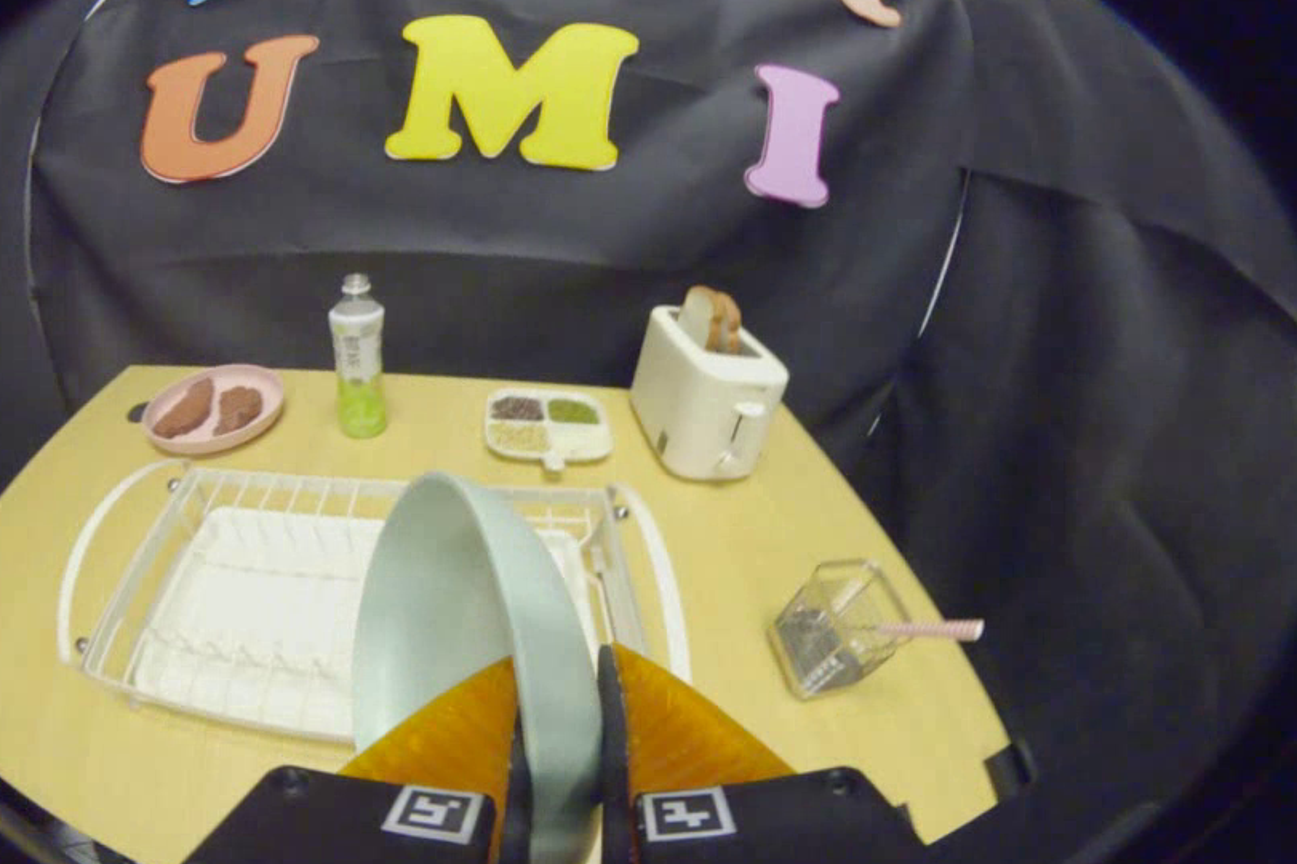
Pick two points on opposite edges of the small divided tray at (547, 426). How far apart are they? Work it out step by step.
Real span ~ 16.9 cm
Edge pixels: (483, 425), (612, 435)
Apparent span = sqrt((612 - 483)**2 + (435 - 425)**2) = 129 px
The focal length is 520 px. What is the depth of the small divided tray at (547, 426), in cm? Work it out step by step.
Distance from the camera = focal length * real span / apparent span = 520 * 16.9 / 129 = 68.1 cm
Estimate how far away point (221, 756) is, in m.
0.223
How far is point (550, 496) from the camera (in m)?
0.483
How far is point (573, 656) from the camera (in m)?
0.115
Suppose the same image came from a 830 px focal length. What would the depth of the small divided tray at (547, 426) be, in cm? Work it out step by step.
Distance from the camera = focal length * real span / apparent span = 830 * 16.9 / 129 = 108.7 cm
